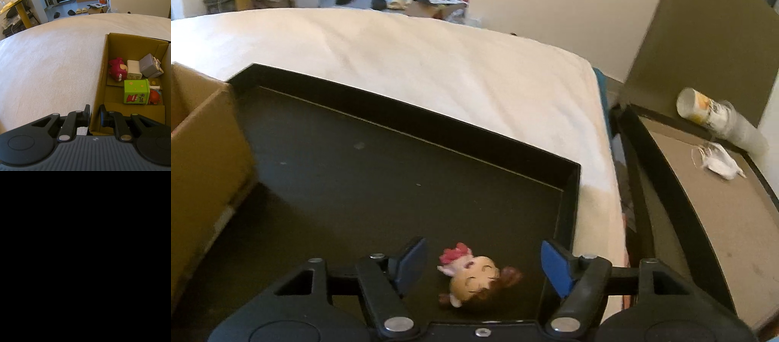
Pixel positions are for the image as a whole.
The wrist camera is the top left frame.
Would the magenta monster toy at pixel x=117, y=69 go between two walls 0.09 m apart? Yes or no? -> yes
